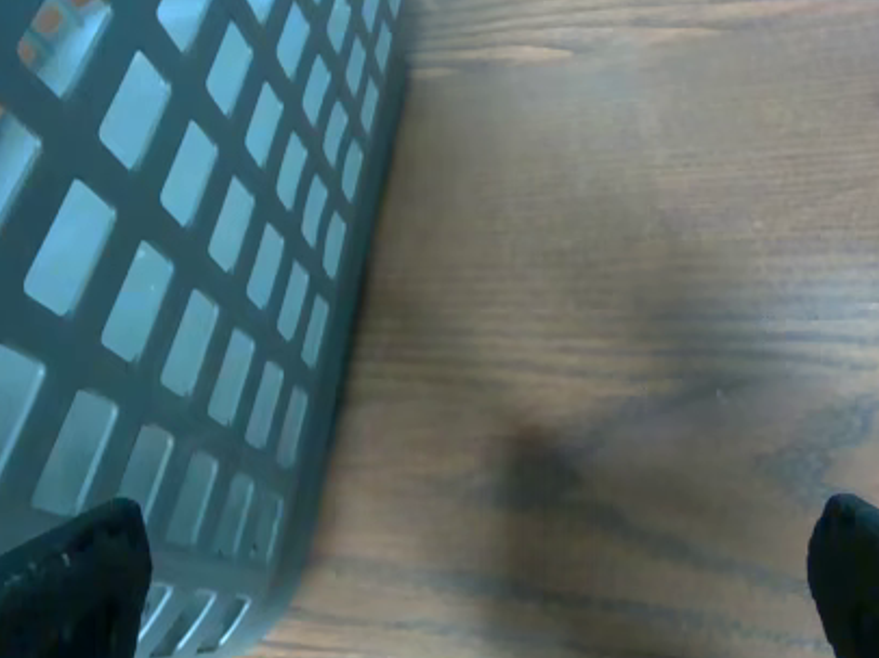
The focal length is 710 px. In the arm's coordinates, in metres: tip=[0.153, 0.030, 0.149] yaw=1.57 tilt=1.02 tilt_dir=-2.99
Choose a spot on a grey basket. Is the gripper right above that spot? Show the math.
Grey basket: at (92, 70)
Going straight down, the gripper lands at: (593, 635)
Gap right in the image ≈ -0.071 m
Gap up in the image ≈ 0.085 m
Image right, in the arm's axes = (cos(yaw), sin(yaw)) = (cos(1.57), sin(1.57)) = (0.001, 1.000)
Image up, in the arm's axes = (-sin(yaw), cos(yaw)) = (-1.000, 0.001)
Move = gap right × image right + gap up × image up = -0.071 × (0.001, 1.000) + 0.085 × (-1.000, 0.001) = (-0.085, -0.071) m
Target = tip + move = (0.153, 0.030) + (-0.085, -0.071) = (0.068, -0.041) m
Length of the move = √((-0.085)² + (-0.071)²) = 0.111 m
Lined up (within 0.02 m)? 0.111 ≥ 0.02, so no
